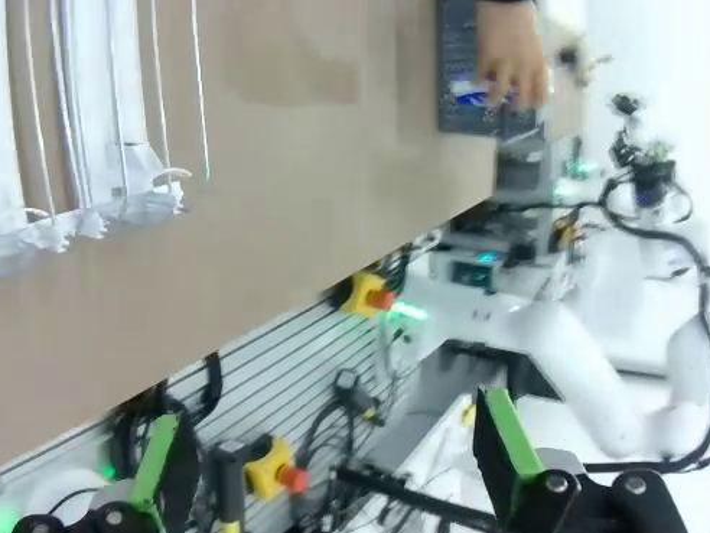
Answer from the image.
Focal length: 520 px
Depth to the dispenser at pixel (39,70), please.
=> 0.308 metres
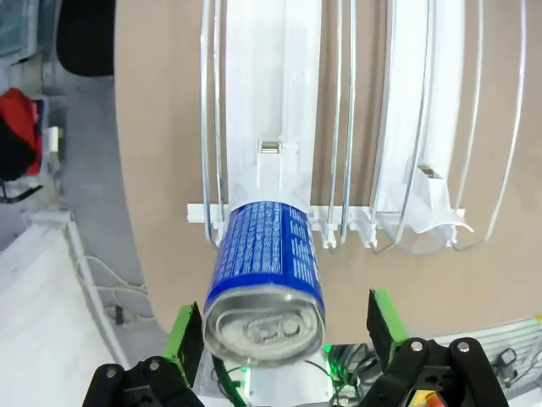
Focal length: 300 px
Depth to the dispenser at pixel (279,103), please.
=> 0.207 metres
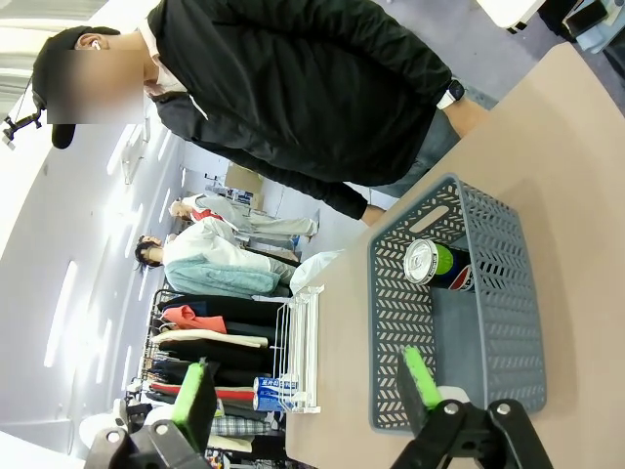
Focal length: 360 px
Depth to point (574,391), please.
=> 0.302 metres
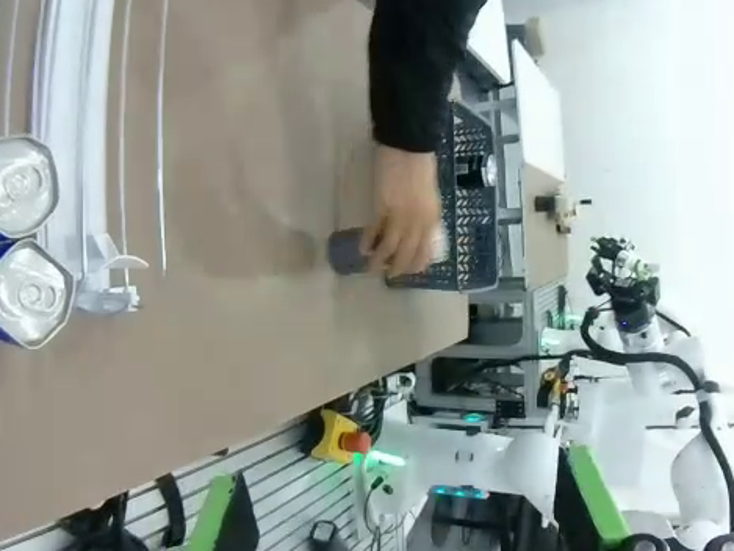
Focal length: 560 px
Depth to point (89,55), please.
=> 0.415 metres
